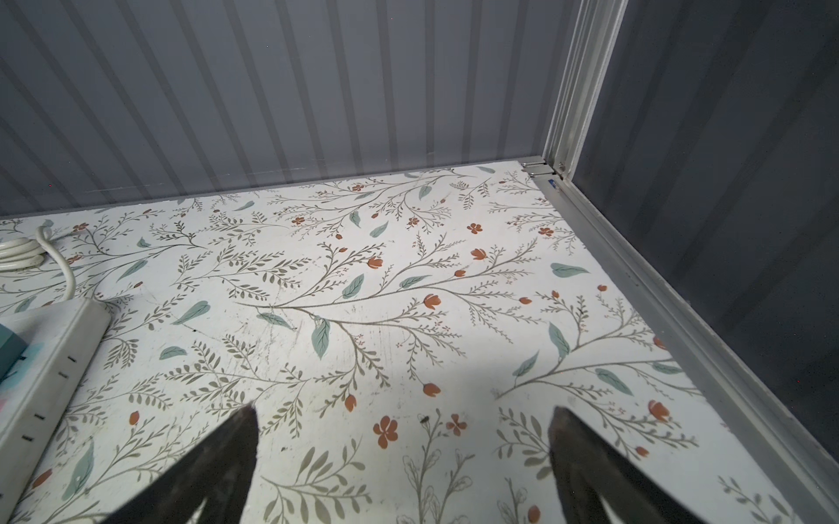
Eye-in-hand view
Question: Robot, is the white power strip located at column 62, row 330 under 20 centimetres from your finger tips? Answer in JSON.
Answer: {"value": false}

